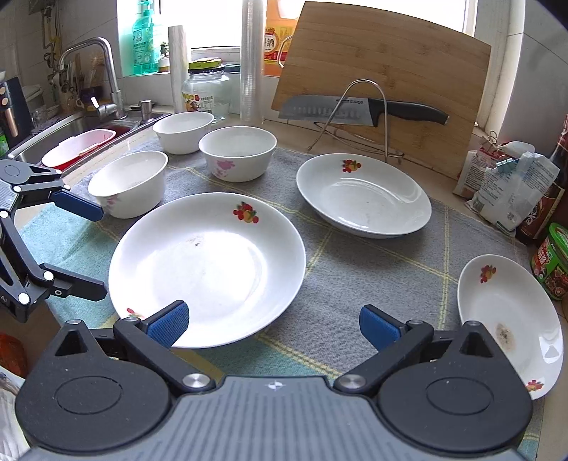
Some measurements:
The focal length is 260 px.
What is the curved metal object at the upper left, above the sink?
a faucet
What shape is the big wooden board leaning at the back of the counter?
Rectangular
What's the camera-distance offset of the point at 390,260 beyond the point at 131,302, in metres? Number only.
0.072
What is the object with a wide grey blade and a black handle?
a kitchen knife
